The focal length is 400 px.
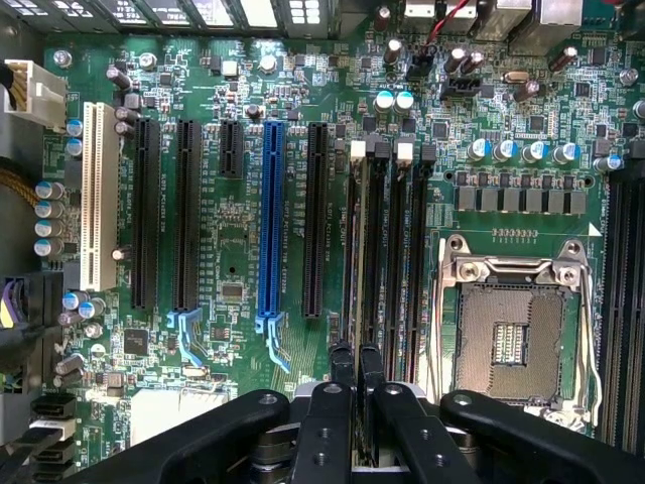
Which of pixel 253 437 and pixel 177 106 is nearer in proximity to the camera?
pixel 253 437

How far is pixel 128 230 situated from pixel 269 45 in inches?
4.44

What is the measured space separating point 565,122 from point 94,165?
0.222 metres

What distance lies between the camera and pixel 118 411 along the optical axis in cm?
19.7

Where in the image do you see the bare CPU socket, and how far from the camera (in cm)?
(514,322), 18.9 cm

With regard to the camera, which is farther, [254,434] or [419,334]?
[419,334]

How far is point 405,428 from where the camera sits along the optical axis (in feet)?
0.284

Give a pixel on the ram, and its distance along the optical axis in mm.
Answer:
(354,252), 190 mm

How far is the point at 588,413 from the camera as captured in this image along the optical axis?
0.618ft

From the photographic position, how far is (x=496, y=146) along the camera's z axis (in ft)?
0.609

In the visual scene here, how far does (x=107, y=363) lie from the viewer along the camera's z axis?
0.646 feet

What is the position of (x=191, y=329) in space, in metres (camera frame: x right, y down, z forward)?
(-0.062, 0.040, 0.191)

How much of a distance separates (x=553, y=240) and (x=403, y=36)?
4.76 inches

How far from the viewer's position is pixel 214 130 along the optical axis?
0.191 m

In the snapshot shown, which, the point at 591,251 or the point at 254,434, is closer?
the point at 254,434

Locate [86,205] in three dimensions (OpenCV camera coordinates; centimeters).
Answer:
(-10.7, -1.9, 17.8)

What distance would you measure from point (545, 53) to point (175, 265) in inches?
7.93

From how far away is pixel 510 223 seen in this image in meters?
0.189

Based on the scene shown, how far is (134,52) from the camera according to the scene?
0.191 metres
